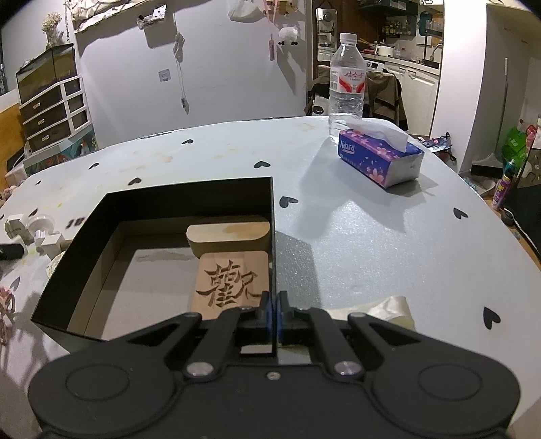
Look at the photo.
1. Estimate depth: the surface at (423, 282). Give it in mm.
216 millimetres.
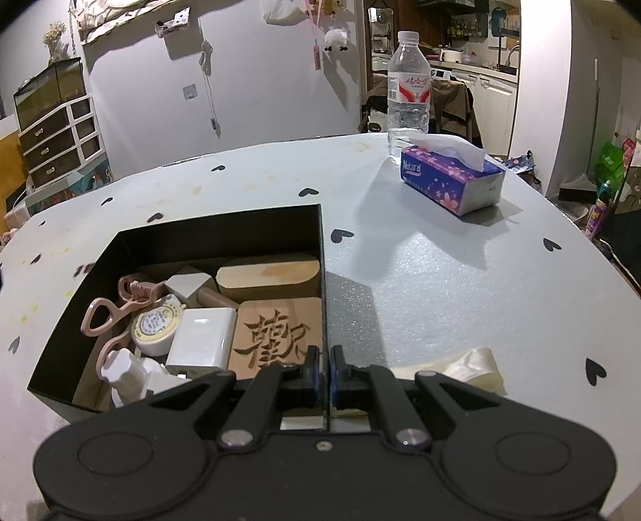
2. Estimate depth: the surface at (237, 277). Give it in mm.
232 millimetres.
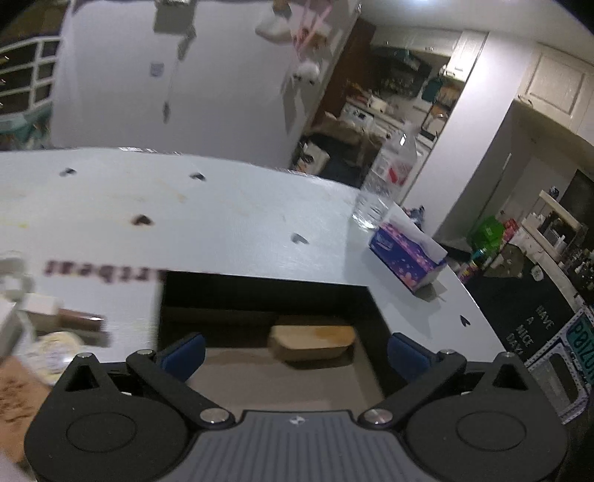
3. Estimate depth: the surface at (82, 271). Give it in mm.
234 millimetres.
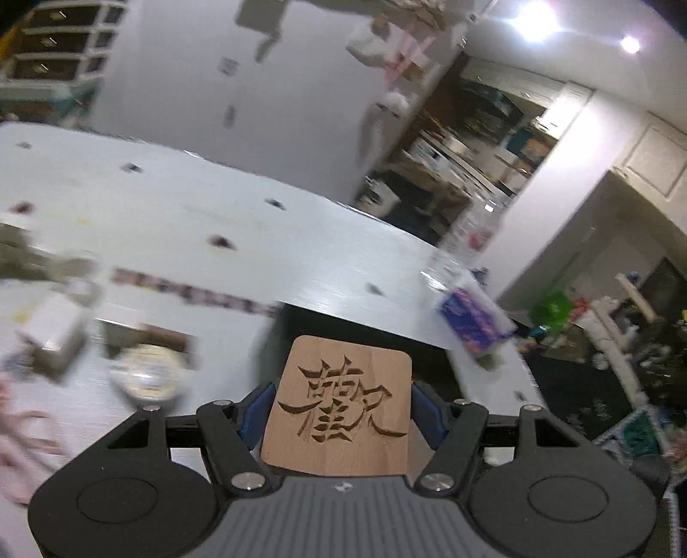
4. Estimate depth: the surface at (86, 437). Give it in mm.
158 millimetres.
